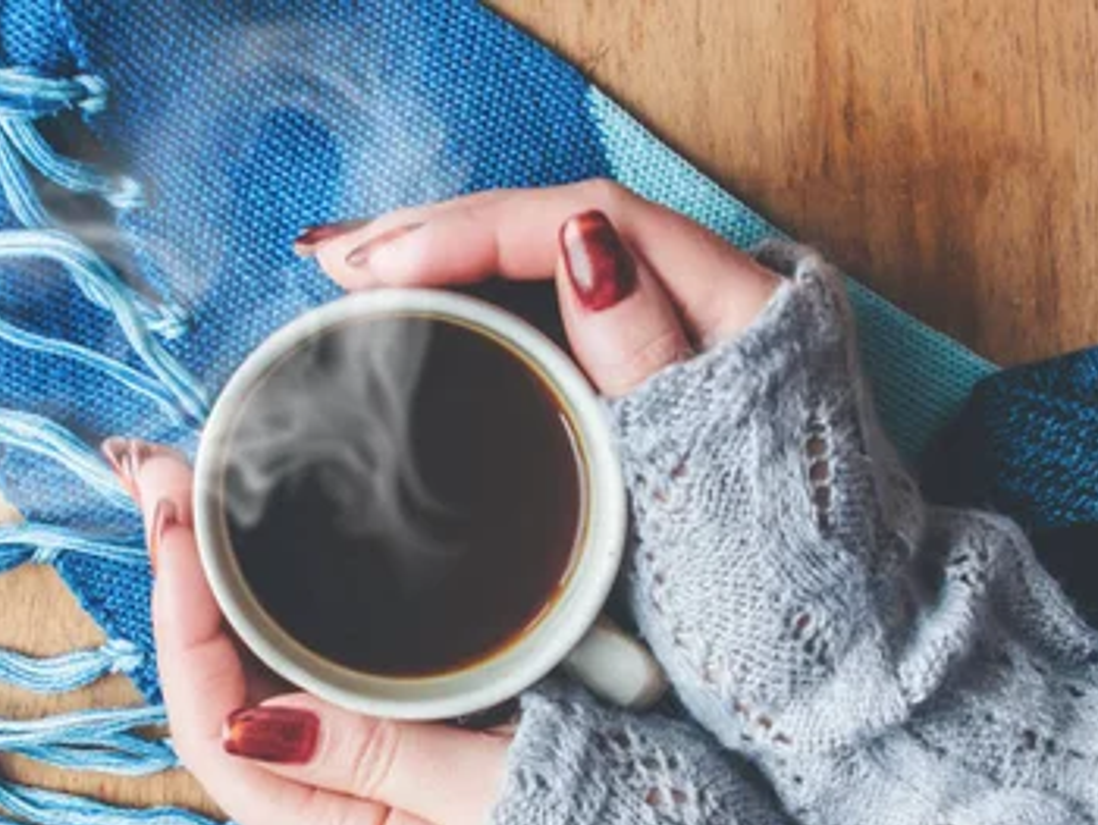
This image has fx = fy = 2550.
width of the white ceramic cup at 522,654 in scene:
0.080 m
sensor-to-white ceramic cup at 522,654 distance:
0.491 m
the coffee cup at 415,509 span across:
0.084 m
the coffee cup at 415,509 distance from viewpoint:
0.514 m
